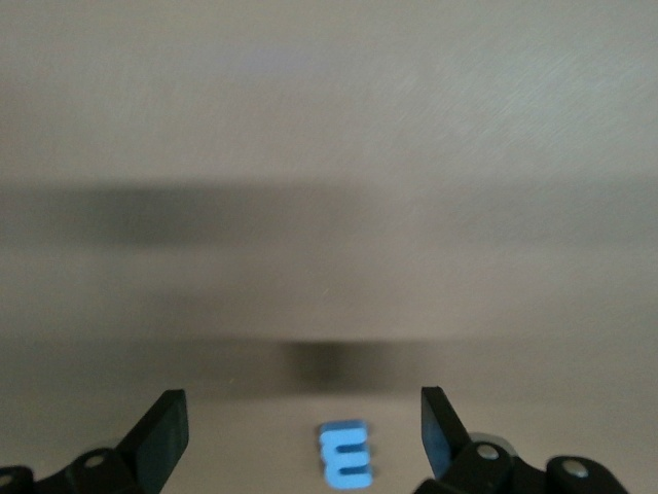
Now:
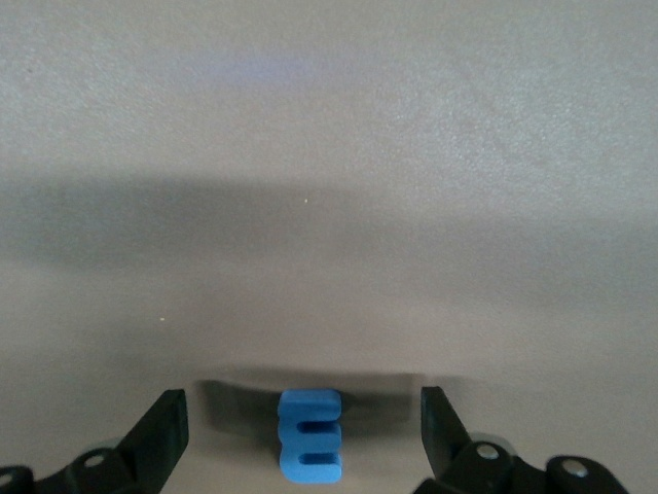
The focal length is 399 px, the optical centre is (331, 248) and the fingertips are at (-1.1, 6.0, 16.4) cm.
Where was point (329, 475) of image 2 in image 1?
[362, 481]
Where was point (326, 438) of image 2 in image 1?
[358, 456]
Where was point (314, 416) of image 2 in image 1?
[347, 442]
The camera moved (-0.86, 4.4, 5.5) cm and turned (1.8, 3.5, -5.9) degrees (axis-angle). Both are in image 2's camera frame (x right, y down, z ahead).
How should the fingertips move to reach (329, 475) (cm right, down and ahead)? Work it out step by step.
Match in image 1: (362, 481)
Lens distortion: small
Corrected for the turn = (362, 481) rotated by (-1.8, -3.5, 5.9) degrees = (313, 499)
Disparity in y = 499 − 475 = 24 px
Pixels from centre = 499 − 248 = 251 px
Depth = (focal length × move down − pixels from centre × move ahead) ÷ disparity = (399 × 4.4 − 251 × 5.5) ÷ 24 = (1755.6 − 1380.5) ÷ 24 = 375.1 ÷ 24 = 15.6 cm
Right of the camera = (x − centre x) × depth ÷ focal length = (329 − 331) × 15.6 ÷ 399 = -0.1 cm
Down from the camera = (y − centre y) × depth ÷ focal length = (475 − 248) × 15.6 ÷ 399 = 8.9 cm
Offset = (right, down, depth) − fingertips = (-0.1, 8.9, 15.6) − (-1.1, 6.0, 16.4) = (1.0, 2.9, -0.8) cm
If I closed now, would that point be between the fingertips? no
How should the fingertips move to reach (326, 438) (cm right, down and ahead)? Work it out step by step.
Match in image 1: (358, 456)
Lens distortion: small
Corrected for the turn = (358, 456) rotated by (-1.8, -3.5, 5.9) degrees = (311, 473)
Disparity in y = 473 − 438 = 35 px
Pixels from centre = 473 − 248 = 225 px
Depth = (focal length × move down − pixels from centre × move ahead) ÷ disparity = (399 × 4.4 − 225 × 5.5) ÷ 35 = (1755.6 − 1237.5) ÷ 35 = 518.1 ÷ 35 = 14.8 cm
Right of the camera = (x − centre x) × depth ÷ focal length = (326 − 331) × 14.8 ÷ 399 = -0.2 cm
Down from the camera = (y − centre y) × depth ÷ focal length = (438 − 248) × 14.8 ÷ 399 = 7.0 cm
Offset = (right, down, depth) − fingertips = (-0.2, 7.0, 14.8) − (-1.1, 6.0, 16.4) = (0.9, 1.0, -1.6) cm
If I closed now, would that point be between the fingertips? maybe
